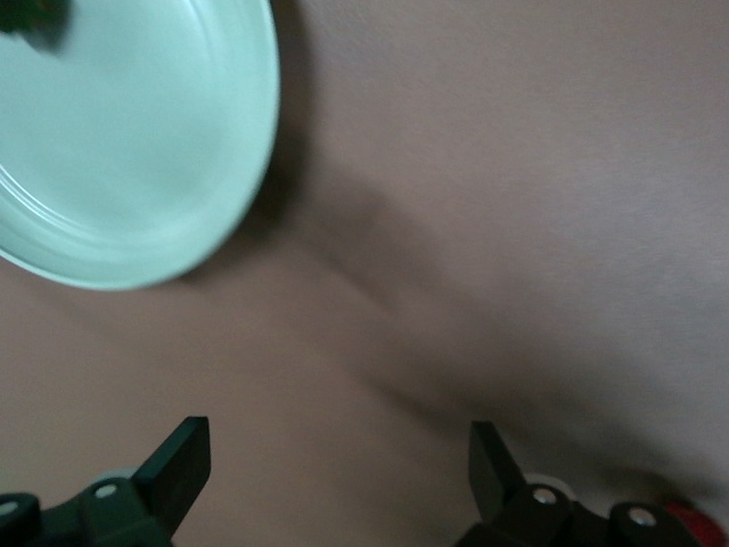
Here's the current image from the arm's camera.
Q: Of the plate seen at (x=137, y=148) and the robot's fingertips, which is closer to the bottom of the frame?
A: the robot's fingertips
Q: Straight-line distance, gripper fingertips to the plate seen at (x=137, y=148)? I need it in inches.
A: 6.6 inches
